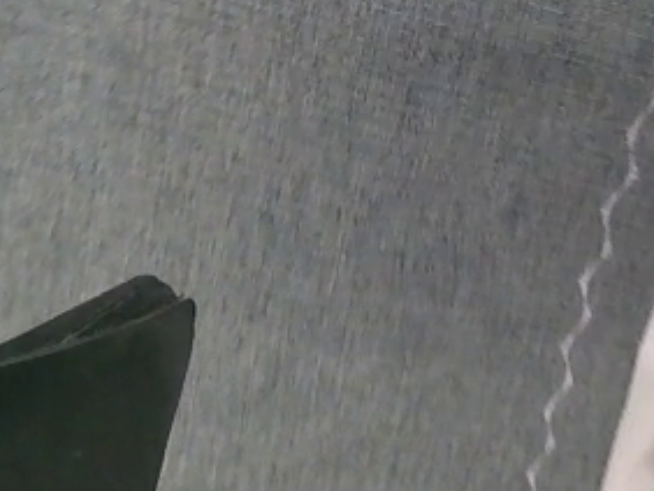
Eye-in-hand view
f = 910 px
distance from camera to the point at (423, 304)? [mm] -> 267
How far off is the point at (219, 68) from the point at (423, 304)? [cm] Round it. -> 9
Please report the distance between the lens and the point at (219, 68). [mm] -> 246
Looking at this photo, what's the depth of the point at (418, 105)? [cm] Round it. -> 24
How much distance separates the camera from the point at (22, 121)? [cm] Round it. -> 25
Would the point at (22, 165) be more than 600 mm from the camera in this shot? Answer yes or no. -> No
